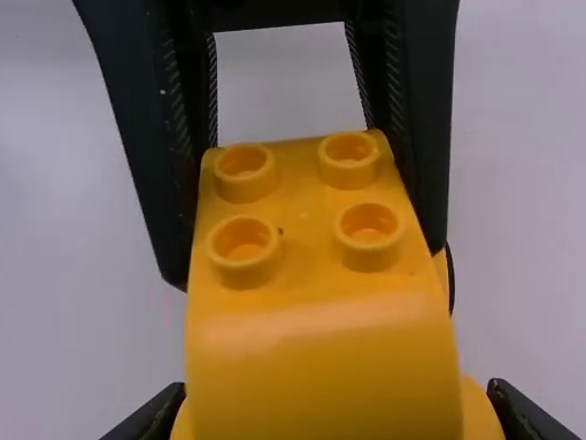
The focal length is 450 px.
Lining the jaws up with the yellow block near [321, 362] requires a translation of 0.003m to the left and 0.034m up.
